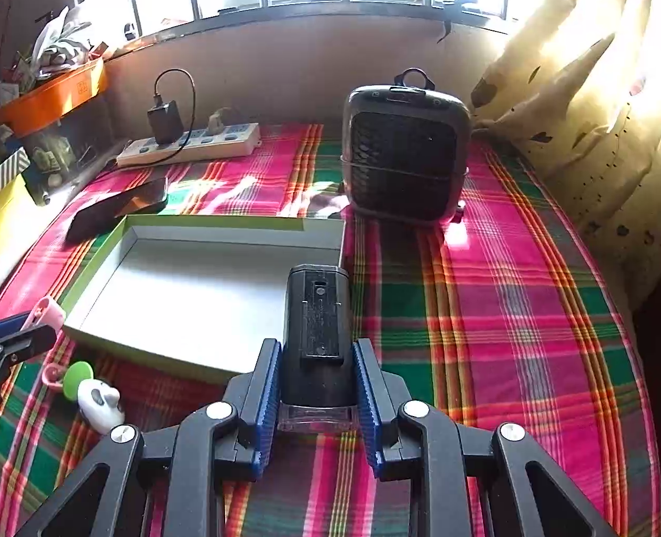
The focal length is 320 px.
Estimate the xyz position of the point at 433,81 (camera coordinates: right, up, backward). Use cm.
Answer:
(18.1, 31.8, -46.4)

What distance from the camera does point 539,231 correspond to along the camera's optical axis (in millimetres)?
316

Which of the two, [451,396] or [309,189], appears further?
[309,189]

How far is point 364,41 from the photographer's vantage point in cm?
43.8

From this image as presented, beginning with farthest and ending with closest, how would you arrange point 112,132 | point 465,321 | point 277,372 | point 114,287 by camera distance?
point 112,132, point 114,287, point 465,321, point 277,372

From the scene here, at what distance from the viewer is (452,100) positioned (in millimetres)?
233

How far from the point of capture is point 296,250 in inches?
11.70

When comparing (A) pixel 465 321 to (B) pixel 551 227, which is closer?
(A) pixel 465 321

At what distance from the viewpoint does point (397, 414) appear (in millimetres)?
75

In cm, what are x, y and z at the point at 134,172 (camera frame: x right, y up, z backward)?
(-32.9, 16.2, -45.5)

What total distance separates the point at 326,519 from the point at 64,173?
0.711 metres

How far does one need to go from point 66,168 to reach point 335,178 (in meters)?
0.545

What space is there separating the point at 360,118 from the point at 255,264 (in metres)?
0.161

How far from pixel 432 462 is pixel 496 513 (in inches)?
0.84

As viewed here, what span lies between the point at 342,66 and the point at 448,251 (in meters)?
0.384

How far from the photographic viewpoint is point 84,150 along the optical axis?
494 millimetres

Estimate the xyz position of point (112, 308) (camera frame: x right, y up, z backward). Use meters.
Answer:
(-0.208, -0.039, -0.256)

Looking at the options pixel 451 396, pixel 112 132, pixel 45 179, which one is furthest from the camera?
pixel 112 132

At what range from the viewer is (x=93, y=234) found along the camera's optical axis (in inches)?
13.27

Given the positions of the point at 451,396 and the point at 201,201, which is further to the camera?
the point at 201,201

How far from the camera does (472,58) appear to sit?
0.421 m

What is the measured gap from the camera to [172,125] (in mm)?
443

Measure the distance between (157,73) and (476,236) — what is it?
0.643 metres
